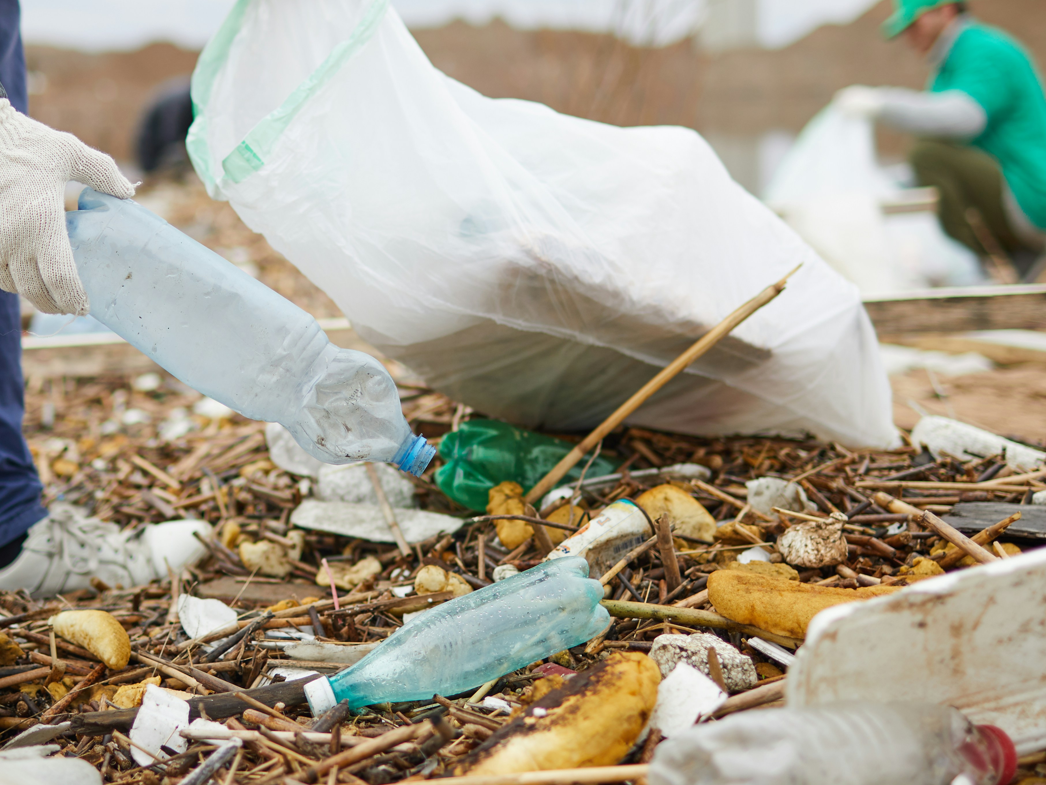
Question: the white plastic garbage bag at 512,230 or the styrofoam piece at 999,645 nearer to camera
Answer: The styrofoam piece.

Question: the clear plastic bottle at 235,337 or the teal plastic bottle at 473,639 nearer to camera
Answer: The teal plastic bottle.

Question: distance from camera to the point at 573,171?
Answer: 48.9 inches.

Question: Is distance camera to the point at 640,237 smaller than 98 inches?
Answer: Yes.

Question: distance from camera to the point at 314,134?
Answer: 44.1 inches.

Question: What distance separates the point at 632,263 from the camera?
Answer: 46.4 inches.

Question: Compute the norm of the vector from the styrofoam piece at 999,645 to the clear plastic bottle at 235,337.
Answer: 26.5 inches.

